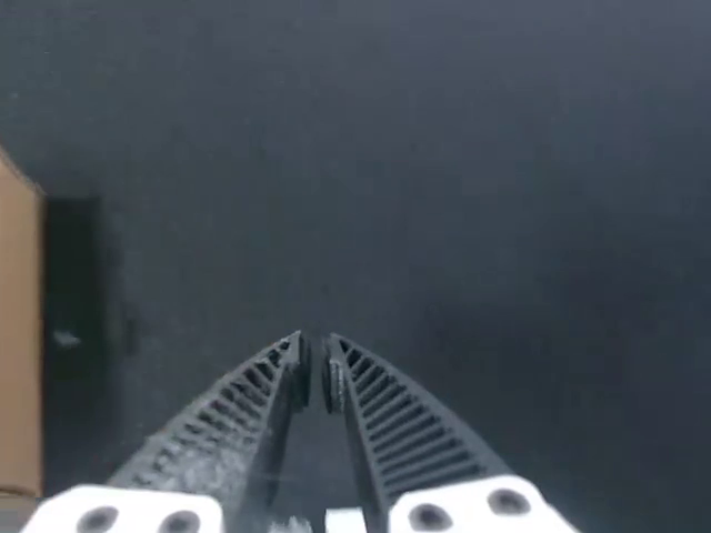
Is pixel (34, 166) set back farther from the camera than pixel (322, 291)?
Yes.

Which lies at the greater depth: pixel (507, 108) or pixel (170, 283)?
Pixel (507, 108).

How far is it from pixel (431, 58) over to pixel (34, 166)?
213 mm.

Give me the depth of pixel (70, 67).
284 mm.

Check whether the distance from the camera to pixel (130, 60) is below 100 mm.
No.

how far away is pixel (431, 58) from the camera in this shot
274 mm.

